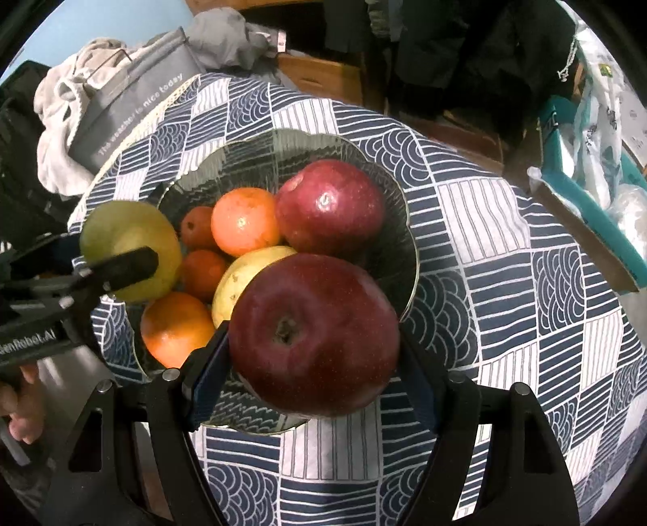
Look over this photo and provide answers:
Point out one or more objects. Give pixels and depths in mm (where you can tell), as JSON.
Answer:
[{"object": "yellow pear", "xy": [242, 278]}, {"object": "blue-and-white patterned cloth", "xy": [505, 263], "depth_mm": 149}, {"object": "grey bag", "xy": [137, 105], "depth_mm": 321}]

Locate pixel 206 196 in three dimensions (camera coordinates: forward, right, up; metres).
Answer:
(0.255, -0.119, 0.073)

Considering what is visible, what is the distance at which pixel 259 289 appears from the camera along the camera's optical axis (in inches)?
3.57

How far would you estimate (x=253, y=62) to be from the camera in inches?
21.16

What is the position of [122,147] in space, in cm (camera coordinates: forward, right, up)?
(32.1, -34.9, 21.0)

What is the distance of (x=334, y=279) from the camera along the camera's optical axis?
88mm

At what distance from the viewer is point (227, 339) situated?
0.317 feet

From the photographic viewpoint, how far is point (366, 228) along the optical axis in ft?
0.484

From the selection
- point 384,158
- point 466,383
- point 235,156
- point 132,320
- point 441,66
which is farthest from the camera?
point 441,66

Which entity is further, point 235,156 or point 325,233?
point 235,156

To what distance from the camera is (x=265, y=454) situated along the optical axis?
0.475 feet

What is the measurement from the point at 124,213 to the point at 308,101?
226mm

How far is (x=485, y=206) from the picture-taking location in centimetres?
16.4

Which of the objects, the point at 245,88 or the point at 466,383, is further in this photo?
the point at 245,88

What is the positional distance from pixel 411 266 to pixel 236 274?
4.11 inches

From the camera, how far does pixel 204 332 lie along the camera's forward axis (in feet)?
0.502

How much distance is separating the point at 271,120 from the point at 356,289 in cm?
25.7

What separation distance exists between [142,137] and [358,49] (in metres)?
0.438
